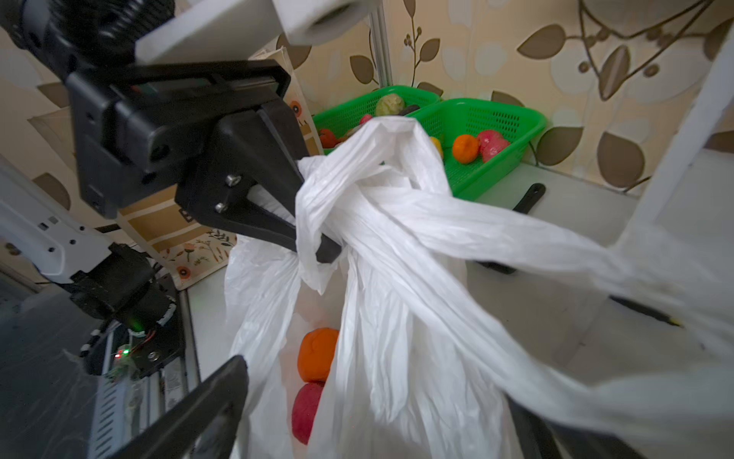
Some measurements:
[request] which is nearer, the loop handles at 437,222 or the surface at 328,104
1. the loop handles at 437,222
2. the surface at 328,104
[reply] 1
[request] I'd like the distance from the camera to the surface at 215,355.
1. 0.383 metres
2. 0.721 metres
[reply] 1
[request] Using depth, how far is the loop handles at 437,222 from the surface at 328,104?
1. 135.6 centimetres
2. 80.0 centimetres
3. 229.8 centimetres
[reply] 2
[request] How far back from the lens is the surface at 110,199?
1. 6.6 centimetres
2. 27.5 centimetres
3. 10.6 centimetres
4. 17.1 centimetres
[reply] 3
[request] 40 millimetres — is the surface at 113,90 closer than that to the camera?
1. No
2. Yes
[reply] 1
